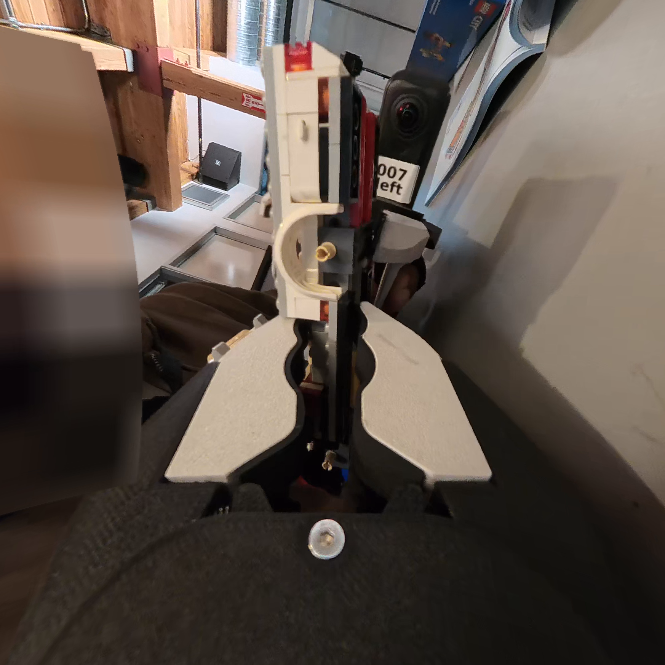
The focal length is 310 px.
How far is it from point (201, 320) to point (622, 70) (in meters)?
0.389

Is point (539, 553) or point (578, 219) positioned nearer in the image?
point (539, 553)

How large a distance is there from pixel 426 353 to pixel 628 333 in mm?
55

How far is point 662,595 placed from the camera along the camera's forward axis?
6.3 centimetres

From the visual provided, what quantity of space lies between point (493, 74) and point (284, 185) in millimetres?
232

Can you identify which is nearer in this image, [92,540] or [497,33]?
[92,540]

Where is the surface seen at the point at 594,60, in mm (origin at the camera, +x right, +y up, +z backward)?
(120, 126, -138)

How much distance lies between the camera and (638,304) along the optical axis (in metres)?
0.086

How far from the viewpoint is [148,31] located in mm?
2460

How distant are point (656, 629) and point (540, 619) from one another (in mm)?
47

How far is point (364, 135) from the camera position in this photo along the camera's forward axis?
98 mm

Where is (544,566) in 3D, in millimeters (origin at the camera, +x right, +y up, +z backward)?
(34, -38, -51)

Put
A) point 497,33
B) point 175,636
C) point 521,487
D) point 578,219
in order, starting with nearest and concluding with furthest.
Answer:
1. point 175,636
2. point 521,487
3. point 578,219
4. point 497,33

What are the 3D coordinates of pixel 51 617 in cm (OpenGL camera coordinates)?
(-4.1, -4.1, -4.6)

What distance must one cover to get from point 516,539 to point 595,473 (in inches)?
1.95

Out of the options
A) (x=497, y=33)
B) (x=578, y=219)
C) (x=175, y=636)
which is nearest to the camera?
(x=175, y=636)

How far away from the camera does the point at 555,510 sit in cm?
5.8

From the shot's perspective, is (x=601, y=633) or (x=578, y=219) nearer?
(x=601, y=633)

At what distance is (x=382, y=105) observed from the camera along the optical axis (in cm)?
21.4

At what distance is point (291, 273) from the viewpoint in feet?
0.331

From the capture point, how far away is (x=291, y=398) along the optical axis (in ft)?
0.268

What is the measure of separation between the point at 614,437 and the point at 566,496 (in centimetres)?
3.6

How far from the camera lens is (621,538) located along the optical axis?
7.3 centimetres
